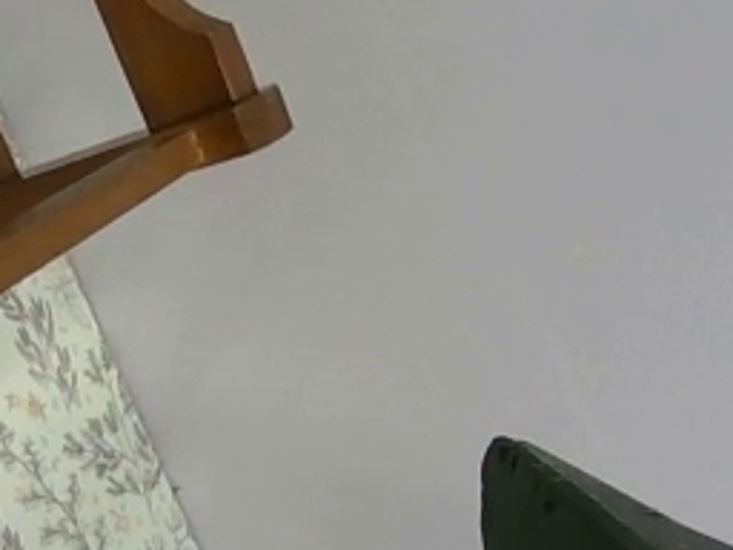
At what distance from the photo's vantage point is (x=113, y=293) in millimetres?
647

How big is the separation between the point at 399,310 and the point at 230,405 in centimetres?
13.1

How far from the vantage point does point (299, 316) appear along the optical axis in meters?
0.600

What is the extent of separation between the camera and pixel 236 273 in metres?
0.604

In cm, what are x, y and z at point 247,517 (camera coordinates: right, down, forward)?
(-7.3, 14.8, 67.8)

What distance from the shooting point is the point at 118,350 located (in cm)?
66.3

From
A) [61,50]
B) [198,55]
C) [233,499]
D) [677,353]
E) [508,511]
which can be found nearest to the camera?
[508,511]

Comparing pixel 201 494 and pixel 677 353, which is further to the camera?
pixel 201 494

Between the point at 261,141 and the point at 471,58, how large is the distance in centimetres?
18.1

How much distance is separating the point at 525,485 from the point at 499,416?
44.5cm

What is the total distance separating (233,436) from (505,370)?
17.6cm

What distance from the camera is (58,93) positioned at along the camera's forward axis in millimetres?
603

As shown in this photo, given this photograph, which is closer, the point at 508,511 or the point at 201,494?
the point at 508,511

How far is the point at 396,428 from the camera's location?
60.6cm

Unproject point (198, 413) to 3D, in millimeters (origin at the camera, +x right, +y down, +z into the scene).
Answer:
(-99, 82, 658)

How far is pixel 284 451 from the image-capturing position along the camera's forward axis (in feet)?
2.112

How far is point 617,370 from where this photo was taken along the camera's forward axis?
542 millimetres

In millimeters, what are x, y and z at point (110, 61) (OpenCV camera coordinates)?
(-134, -112, 580)

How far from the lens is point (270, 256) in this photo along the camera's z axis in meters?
0.591

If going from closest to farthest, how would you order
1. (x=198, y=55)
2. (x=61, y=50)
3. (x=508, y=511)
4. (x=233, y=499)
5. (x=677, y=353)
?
1. (x=508, y=511)
2. (x=198, y=55)
3. (x=677, y=353)
4. (x=61, y=50)
5. (x=233, y=499)

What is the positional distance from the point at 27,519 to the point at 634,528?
524mm

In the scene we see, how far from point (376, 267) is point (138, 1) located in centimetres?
24.7

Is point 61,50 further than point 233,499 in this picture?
No
